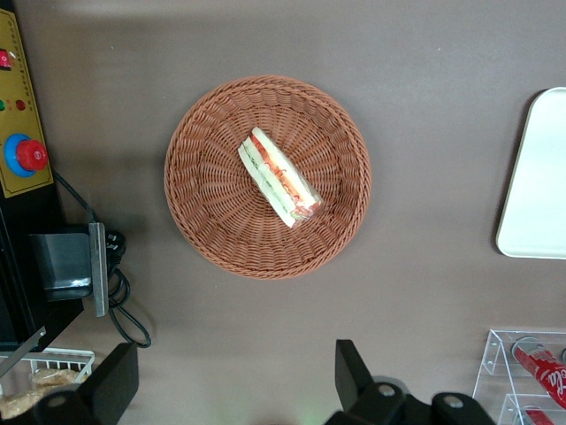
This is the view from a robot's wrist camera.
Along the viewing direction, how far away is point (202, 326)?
About 62.4 centimeters.
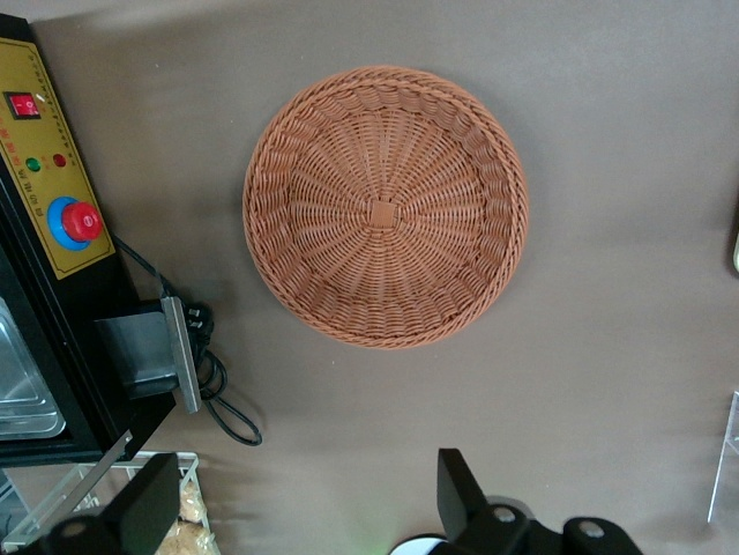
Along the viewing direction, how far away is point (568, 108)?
About 45.4 centimeters.
